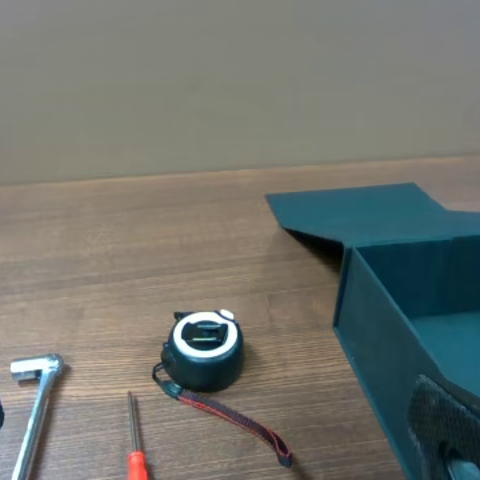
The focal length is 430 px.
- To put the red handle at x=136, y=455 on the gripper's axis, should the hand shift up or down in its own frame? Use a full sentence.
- For pointing at the red handle at x=136, y=455, the required vertical shift in the tool frame is down.
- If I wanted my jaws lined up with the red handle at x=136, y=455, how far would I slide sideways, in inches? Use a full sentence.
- Seen from the wrist camera, the red handle at x=136, y=455 is offset from the fingertips by 1.6 in left.
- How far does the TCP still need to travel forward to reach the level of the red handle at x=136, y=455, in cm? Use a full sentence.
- Along the gripper's pointing direction, the red handle at x=136, y=455 lies ahead of the fingertips by 9.8 cm.
